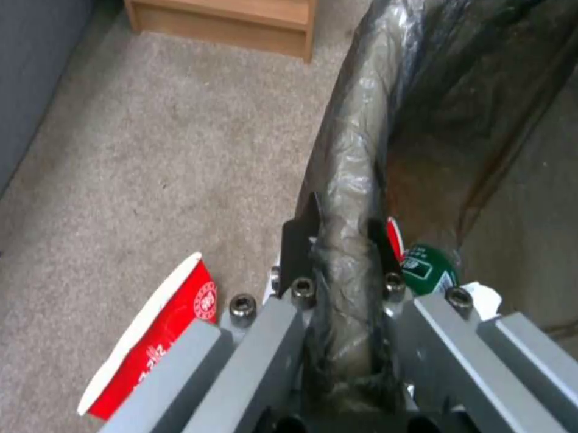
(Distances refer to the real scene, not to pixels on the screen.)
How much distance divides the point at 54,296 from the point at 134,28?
468 mm

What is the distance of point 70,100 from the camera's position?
0.558 m

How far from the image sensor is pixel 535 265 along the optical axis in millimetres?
250

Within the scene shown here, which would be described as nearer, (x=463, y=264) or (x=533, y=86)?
(x=533, y=86)

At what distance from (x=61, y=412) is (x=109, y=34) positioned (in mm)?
574

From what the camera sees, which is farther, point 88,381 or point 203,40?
point 203,40

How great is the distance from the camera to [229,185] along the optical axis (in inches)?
20.08

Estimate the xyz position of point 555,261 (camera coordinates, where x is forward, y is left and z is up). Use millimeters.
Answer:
(240, -215, -28)

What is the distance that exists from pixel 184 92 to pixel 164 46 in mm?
126

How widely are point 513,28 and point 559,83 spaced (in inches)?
2.04

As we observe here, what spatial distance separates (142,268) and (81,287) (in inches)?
3.16

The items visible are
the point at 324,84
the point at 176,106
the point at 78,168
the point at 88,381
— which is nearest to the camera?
the point at 88,381

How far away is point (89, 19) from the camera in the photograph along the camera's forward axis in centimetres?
65.3

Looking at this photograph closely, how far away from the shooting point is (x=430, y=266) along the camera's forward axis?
280 millimetres

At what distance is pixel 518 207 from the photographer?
250mm

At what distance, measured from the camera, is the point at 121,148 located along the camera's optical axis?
524 mm

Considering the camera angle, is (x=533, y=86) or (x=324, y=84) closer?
(x=533, y=86)

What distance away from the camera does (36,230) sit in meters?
0.442

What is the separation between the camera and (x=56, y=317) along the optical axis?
1.293 ft

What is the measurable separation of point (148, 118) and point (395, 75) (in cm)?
53.8

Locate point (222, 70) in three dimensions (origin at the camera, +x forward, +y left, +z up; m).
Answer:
(0.638, 0.142, 0.233)

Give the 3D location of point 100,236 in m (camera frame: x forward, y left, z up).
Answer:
(0.449, 0.283, -0.023)

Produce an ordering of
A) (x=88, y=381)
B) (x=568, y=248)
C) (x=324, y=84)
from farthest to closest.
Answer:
(x=324, y=84) > (x=88, y=381) > (x=568, y=248)
